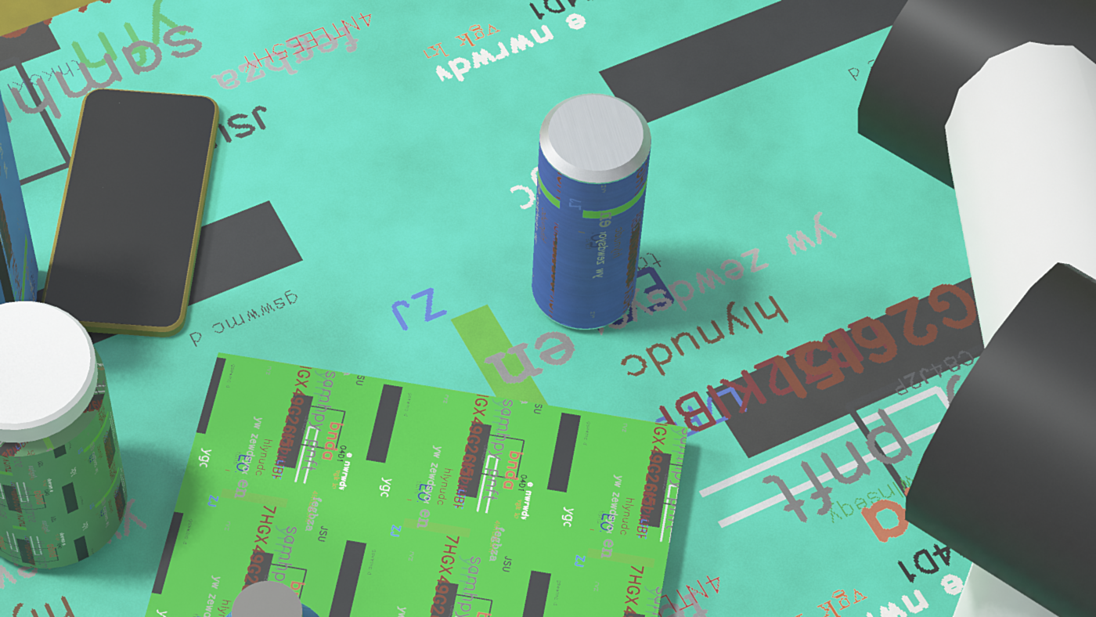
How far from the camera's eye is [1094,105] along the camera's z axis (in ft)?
3.540

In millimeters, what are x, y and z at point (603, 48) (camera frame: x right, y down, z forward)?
(30, -141, 1502)

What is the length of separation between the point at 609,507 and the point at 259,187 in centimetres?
26.8

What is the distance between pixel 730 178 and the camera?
1.456 metres

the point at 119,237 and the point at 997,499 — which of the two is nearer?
the point at 997,499

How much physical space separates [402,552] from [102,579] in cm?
14.4

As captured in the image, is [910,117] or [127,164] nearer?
[910,117]

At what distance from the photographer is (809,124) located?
4.848 feet

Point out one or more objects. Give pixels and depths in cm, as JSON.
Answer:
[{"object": "phone", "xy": [132, 211], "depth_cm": 142.1}]

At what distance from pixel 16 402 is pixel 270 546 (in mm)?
156

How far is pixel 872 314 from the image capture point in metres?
1.411

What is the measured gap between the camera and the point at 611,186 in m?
1.295

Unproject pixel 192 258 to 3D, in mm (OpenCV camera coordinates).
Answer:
(-182, -25, 1407)

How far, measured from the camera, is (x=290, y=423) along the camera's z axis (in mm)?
1343

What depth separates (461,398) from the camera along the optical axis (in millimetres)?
1354

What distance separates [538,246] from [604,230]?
5.1 centimetres

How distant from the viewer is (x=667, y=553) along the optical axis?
131.1cm

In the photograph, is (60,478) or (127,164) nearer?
(60,478)
